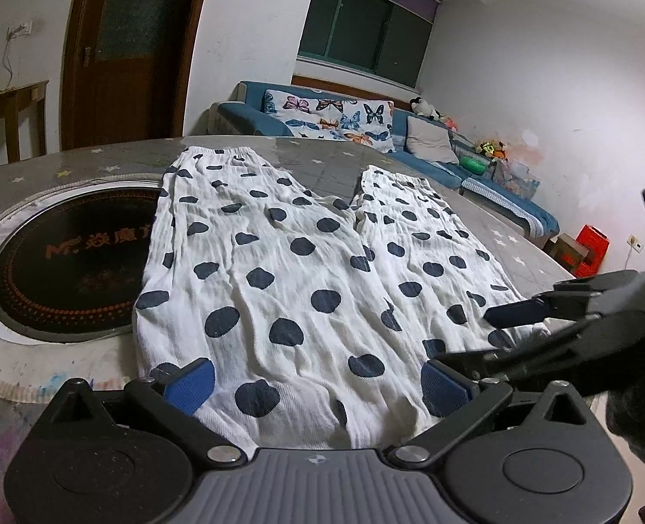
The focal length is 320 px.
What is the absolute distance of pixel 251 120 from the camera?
57.20 inches

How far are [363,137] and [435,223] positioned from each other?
7.092 feet

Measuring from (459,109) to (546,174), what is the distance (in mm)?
1216

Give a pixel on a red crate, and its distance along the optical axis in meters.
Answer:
[594, 249], 1.825 meters

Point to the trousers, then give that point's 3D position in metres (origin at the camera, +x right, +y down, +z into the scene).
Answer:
(299, 278), at (-0.016, 0.012, 0.230)

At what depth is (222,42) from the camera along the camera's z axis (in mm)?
1703

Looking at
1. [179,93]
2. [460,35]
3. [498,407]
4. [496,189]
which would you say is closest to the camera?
[498,407]

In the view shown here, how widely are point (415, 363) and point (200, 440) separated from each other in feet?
0.475

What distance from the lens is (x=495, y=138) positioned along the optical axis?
2.839m

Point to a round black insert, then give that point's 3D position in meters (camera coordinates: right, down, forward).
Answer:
[69, 261], at (-0.202, -0.005, 0.200)

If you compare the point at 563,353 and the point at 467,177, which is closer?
the point at 563,353

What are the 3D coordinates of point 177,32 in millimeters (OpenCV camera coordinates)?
(-983, -1615, 1639)

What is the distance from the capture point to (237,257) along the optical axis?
9.55 inches

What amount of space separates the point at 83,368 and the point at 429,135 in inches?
124.53

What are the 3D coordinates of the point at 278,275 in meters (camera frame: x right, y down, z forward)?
(-0.031, 0.009, 0.230)

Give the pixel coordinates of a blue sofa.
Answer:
(429, 161)

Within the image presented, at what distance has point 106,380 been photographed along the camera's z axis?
0.132 m

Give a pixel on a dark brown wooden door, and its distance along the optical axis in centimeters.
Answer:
(130, 62), 158.9 centimeters

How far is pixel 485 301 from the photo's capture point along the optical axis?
26.8 centimetres

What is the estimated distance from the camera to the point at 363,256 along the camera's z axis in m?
0.268

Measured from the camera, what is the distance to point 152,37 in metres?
1.577

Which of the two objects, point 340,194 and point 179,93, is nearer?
point 340,194
